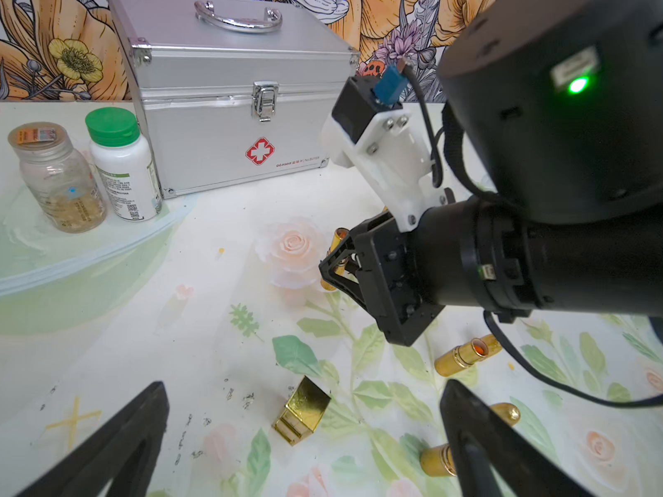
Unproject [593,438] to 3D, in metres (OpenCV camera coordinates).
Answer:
(0.263, 0.181, 0.314)

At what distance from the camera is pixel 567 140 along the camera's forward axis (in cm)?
7.8

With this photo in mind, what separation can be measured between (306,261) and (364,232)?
18.6 centimetres

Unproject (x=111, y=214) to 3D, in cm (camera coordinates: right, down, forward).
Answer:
(-25.6, -3.7, 30.2)

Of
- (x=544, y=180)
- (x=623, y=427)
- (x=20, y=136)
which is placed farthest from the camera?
(x=623, y=427)

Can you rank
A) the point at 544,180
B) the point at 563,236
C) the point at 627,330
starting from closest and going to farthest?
the point at 544,180, the point at 563,236, the point at 627,330

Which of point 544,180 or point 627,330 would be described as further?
point 627,330

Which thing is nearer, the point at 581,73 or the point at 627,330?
the point at 581,73

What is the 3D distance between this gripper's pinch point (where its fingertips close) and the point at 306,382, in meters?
0.099

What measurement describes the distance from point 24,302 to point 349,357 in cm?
30.4

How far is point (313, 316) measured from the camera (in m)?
0.303

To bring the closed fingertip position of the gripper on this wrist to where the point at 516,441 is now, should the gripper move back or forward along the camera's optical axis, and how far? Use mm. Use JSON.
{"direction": "back", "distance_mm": 22}

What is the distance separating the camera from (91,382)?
0.212 metres

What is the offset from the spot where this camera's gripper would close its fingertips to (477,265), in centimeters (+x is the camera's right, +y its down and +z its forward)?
(7.5, -4.1, 4.0)

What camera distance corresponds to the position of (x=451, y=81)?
0.273 ft

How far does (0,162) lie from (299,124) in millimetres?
368

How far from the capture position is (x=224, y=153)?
1.092 ft

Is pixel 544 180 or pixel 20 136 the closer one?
pixel 544 180

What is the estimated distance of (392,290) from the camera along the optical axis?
0.521ft

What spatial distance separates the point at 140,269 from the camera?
277 mm

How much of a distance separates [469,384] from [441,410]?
24.1 cm

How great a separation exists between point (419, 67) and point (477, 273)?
0.724 metres

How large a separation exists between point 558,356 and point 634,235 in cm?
33.9

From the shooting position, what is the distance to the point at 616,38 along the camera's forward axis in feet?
0.222

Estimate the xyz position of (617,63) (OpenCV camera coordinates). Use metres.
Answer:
(0.067, -0.041, 0.070)

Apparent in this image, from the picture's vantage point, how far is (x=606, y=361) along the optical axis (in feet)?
1.246

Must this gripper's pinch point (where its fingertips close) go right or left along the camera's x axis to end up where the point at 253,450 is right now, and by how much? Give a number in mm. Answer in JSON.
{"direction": "left", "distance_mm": 54}
